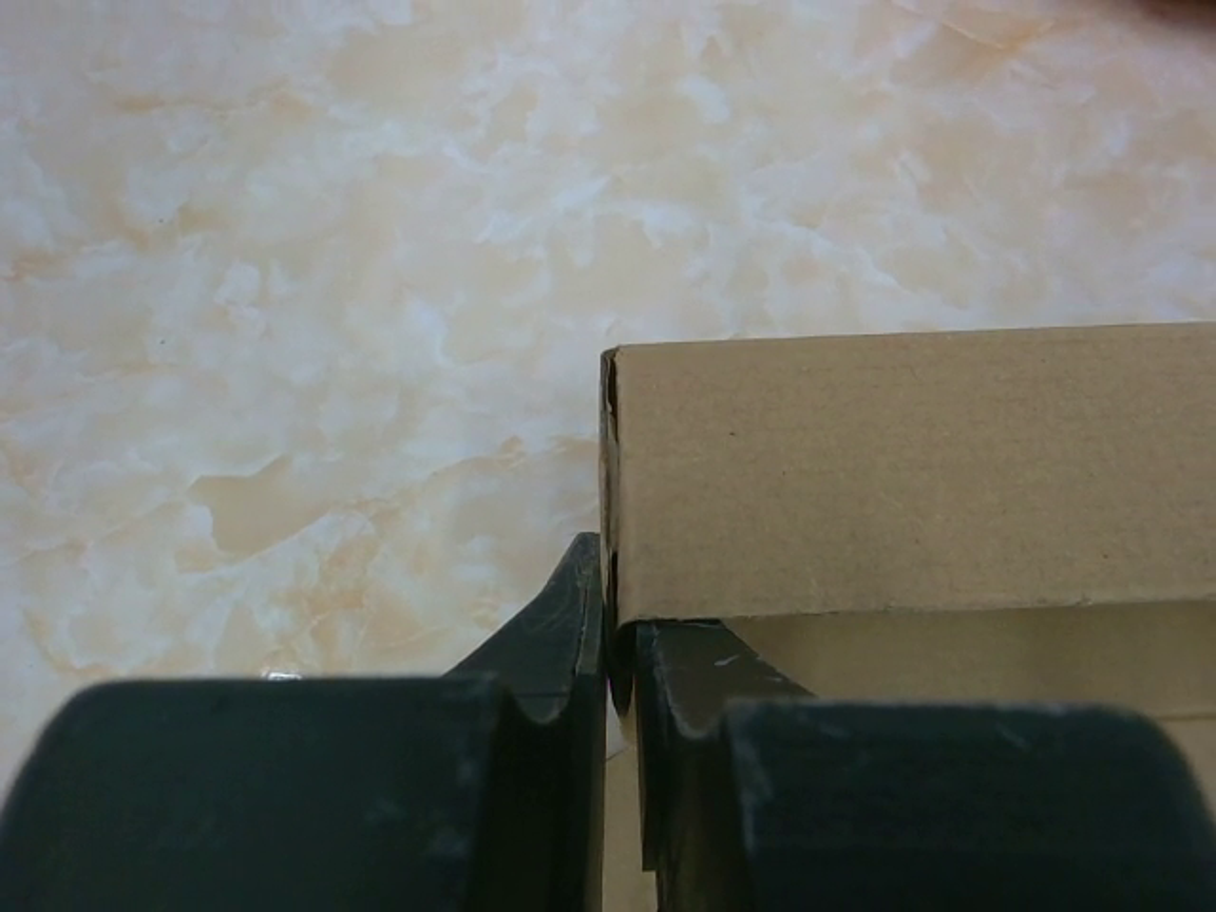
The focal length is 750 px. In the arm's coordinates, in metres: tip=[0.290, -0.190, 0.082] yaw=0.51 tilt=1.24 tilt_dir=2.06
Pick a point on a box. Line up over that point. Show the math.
Box: pixel (926, 513)
Spot straight below the gripper: (622, 552)
Gap right in the picture ≈ 0.041 m
Gap up in the picture ≈ -0.006 m (measured parallel to the ground, though from here the point appears above the landing spot)
Picture right, in the arm's axes = (cos(yaw), sin(yaw)) = (cos(0.51), sin(0.51)) = (0.873, 0.488)
Picture up, in the arm's axes = (-sin(yaw), cos(yaw)) = (-0.488, 0.873)
Move = gap right * picture right + gap up * picture up = 0.041 * (0.873, 0.488) + (-0.006) * (-0.488, 0.873) = (0.039, 0.015) m
Target = tip + move = (0.290, -0.190) + (0.039, 0.015) = (0.329, -0.175) m
Distance to move = sqrt(0.039^2 + 0.015^2) = 0.042 m
Lined up before moving (within 0.02 m)? 0.042 >= 0.02, so no
